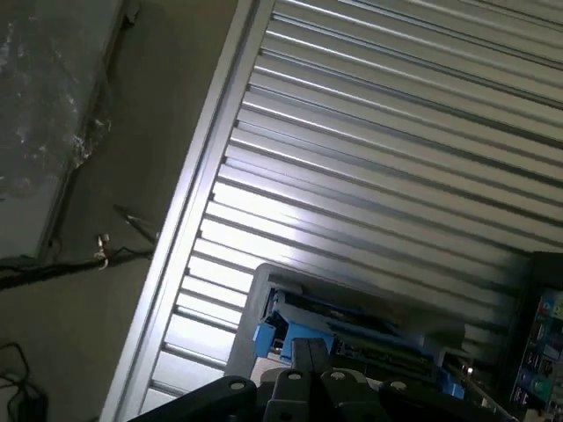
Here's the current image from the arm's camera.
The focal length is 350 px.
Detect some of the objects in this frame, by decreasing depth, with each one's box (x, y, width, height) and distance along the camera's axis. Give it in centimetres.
black power adapter: [0, 343, 48, 79], 115.3 cm
clear plastic bag: [0, 0, 111, 200], 104.2 cm

